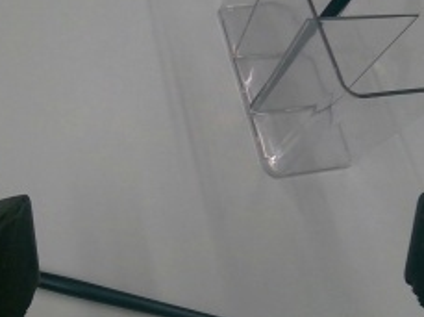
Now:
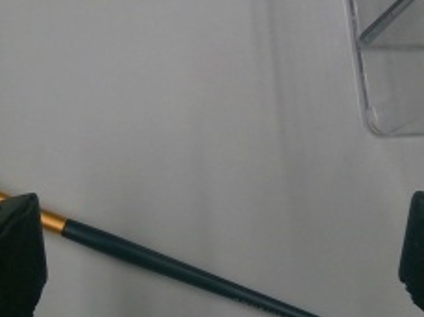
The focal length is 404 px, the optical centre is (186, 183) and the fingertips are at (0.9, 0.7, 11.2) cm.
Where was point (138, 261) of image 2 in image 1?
[95, 297]
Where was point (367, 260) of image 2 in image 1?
[281, 275]
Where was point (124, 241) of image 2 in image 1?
[82, 283]
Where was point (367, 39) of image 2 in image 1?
[256, 107]
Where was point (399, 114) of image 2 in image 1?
[288, 158]
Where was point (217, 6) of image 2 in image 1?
[139, 93]
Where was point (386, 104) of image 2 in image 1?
[276, 152]
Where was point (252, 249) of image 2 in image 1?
[187, 276]
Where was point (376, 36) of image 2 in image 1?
[261, 103]
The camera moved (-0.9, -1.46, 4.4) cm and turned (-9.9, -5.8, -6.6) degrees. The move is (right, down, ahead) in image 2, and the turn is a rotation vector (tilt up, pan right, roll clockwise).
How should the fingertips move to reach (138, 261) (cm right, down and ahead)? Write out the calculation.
Same point in image 1: (95, 297)
Lens distortion: small
Corrected for the turn = (95, 297) rotated by (9.9, 5.8, 6.6) degrees = (131, 215)
Shift in y = 215 - 261 = -46 px
Pixels from centre = 215 - 183 = 32 px
Depth = (focal length * move down - pixels from centre * move ahead) / shift = (404 * (-1.46) - 32 * 4.4) / (-46) = (-589.84 - 140.8) / (-46) = -730.64 / (-46) = 15.9 cm
Right of the camera = (x - centre x) * depth / focal length = (138 - 186) * 15.9 / 404 = -1.9 cm
Down from the camera = (y - centre y) * depth / focal length = (261 - 183) * 15.9 / 404 = 3.1 cm
Offset = (right, down, depth) - fingertips = (-1.9, 3.1, 15.9) - (0.9, 0.7, 11.2) = (-2.8, 2.4, 4.7) cm
Is that point where the fingertips would close? no
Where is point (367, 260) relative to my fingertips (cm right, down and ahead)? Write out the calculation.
Same point in image 1: (281, 275)
Lens distortion: small
Corrected for the turn = (281, 275) rotated by (9.9, 5.8, 6.6) degrees = (315, 218)
Shift in x = 315 - 367 = -52 px
Pixels from centre = 315 - 186 = 129 px
Depth = (focal length * move right - pixels from centre * move ahead) / shift = (404 * (-0.9) - 129 * 4.4) / (-52) = (-363.6 - 567.6) / (-52) = -931.2 / (-52) = 17.9 cm
Right of the camera = (x - centre x) * depth / focal length = (367 - 186) * 17.9 / 404 = 8.0 cm
Down from the camera = (y - centre y) * depth / focal length = (260 - 183) * 17.9 / 404 = 3.4 cm
Offset = (right, down, depth) - fingertips = (8.0, 3.4, 17.9) - (0.9, 0.7, 11.2) = (7.1, 2.7, 6.7) cm
Is that point where the fingertips would close? no
